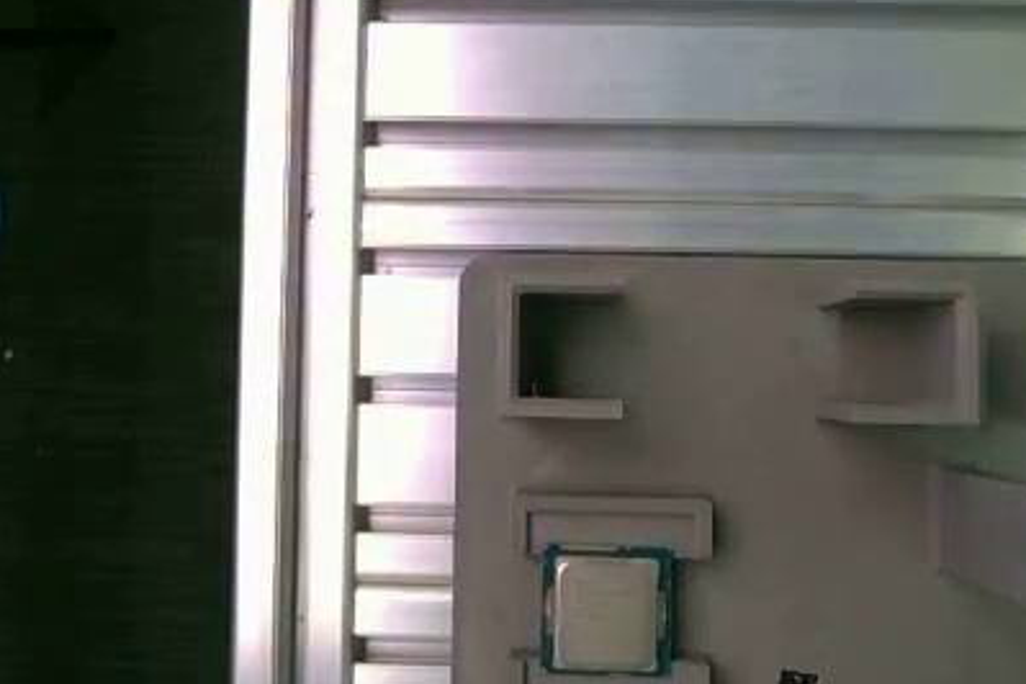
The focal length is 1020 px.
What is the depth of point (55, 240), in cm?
120.2
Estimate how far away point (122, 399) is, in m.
1.190
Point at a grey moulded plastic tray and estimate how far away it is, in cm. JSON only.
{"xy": [734, 446], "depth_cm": 30.7}
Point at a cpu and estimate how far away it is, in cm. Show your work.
Pixel: (605, 610)
Edge pixels: (542, 608), (676, 612)
Size in pixels = sqrt((676 - 542)^2 + (612 - 608)^2) = 134 px
True size: about 3.9 cm
Depth = focal length * true size / size in pixels = 1020 * 3.9 / 134 = 29.7 cm
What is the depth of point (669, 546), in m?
0.297
